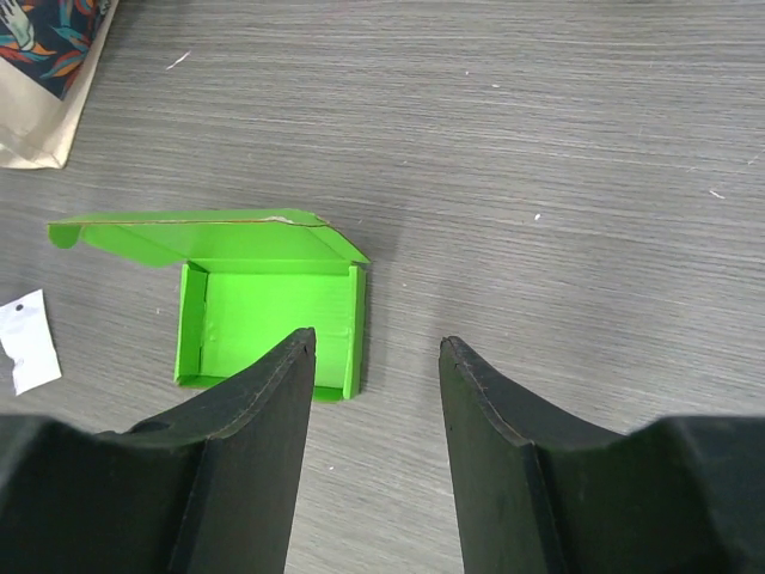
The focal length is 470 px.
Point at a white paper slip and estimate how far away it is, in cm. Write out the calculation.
Location: (25, 334)
Endpoints: (17, 299), (37, 386)
Size in pixels = sqrt((37 - 17)^2 + (386 - 299)^2) = 89 px
Actual size ≈ 7.6 cm
Depth = focal length * actual size / size in pixels = 470 * 7.6 / 89 = 40.1 cm
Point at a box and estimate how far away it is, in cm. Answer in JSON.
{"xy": [264, 274], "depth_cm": 32.9}
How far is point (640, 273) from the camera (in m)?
0.26
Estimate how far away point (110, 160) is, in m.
0.38
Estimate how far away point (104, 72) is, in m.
0.40
